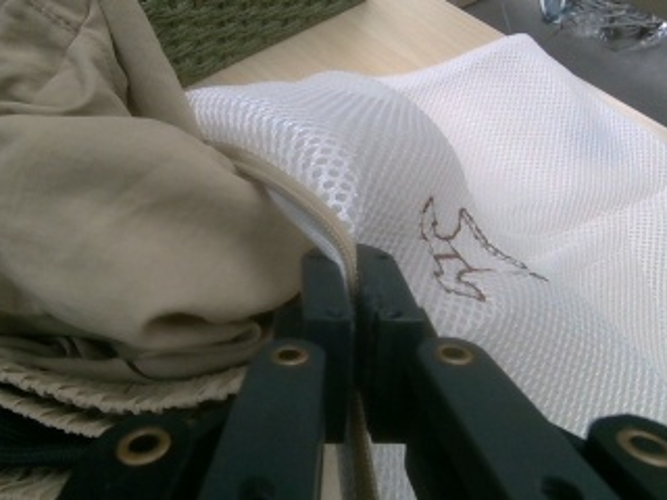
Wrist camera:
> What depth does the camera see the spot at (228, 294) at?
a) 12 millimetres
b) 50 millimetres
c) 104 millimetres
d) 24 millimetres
c
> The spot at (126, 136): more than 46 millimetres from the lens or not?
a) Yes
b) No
a
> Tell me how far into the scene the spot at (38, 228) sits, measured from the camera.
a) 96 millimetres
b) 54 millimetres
a
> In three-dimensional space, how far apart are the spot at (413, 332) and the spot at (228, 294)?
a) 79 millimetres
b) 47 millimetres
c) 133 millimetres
b
